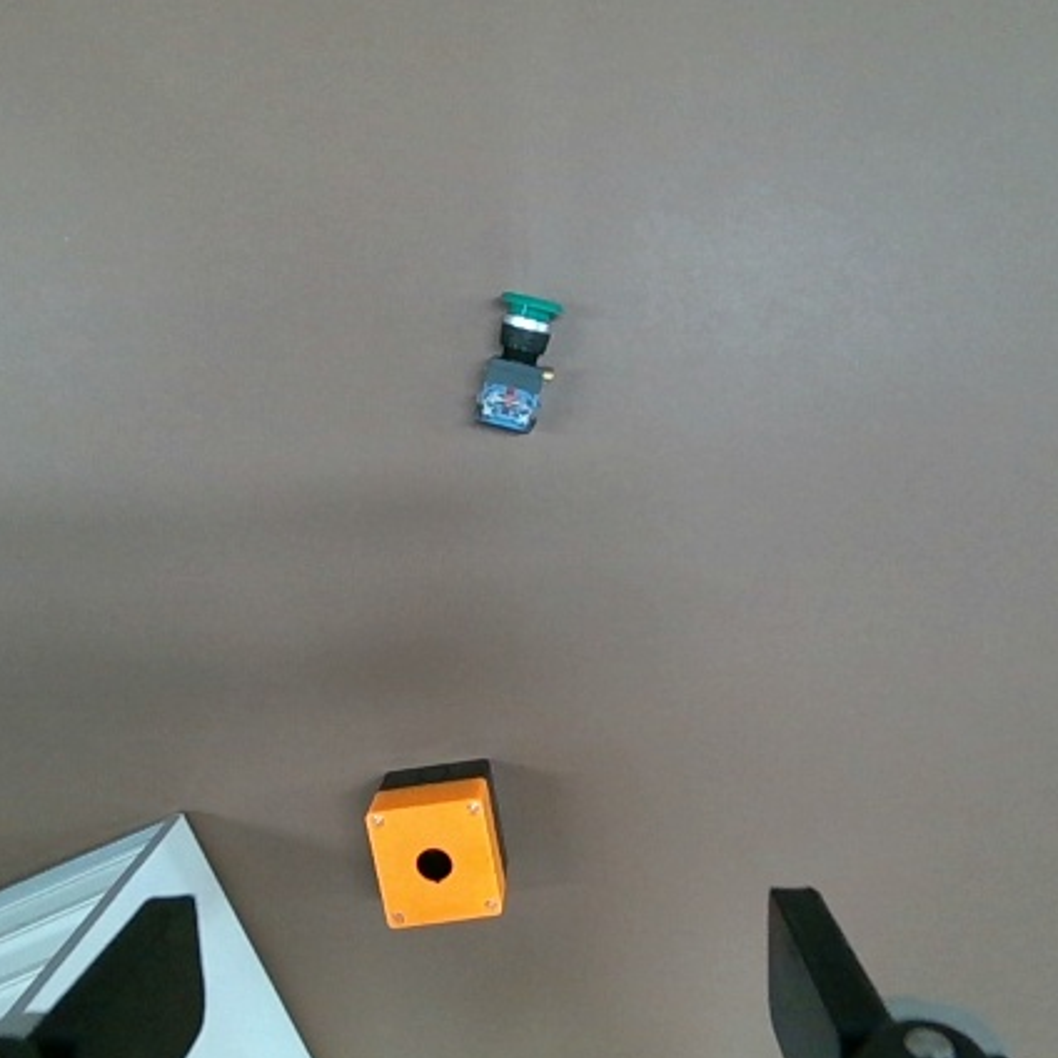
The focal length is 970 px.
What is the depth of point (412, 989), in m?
0.674
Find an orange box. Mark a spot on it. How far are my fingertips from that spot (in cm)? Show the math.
Where the fingertips would meet: at (485, 909), depth ≈ 16.4 cm
Orange box: at (435, 839), depth ≈ 58.5 cm
Forward = object depth - fingertip depth = 58.5 - 16.4 = 42.1 cm
Right of the fingertips ≈ -5.8 cm
Down from the fingertips ≈ 11.1 cm
Distance = √(forward² + right² + down²) = √(42.1² + (-5.8)² + 11.1²) = 43.9 cm
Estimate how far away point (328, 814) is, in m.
0.650
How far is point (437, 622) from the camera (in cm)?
62.3
